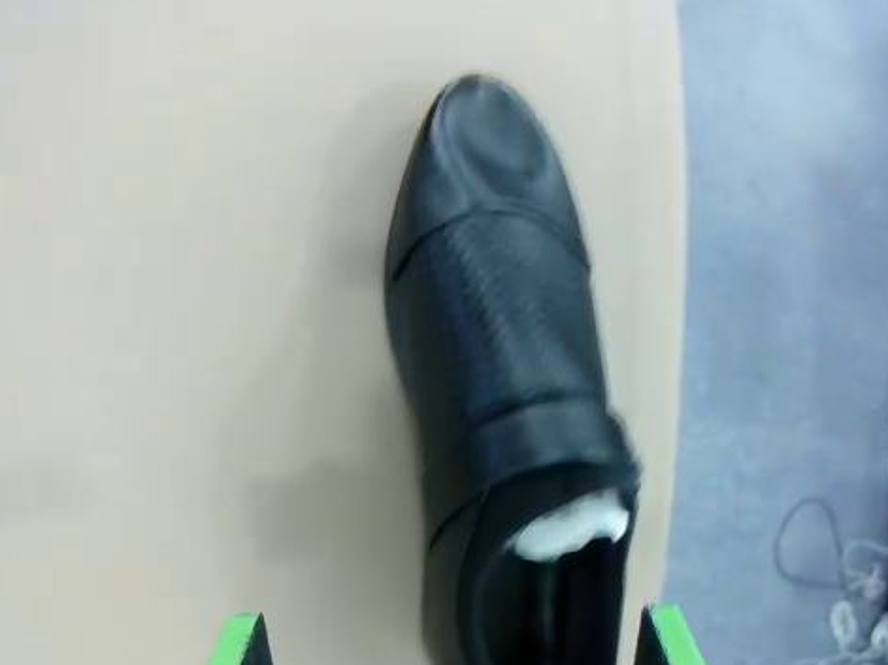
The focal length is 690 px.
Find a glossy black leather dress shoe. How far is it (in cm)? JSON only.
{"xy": [530, 468], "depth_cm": 20.9}
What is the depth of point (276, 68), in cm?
25.2
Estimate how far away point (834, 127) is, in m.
1.435
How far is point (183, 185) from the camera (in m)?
0.250
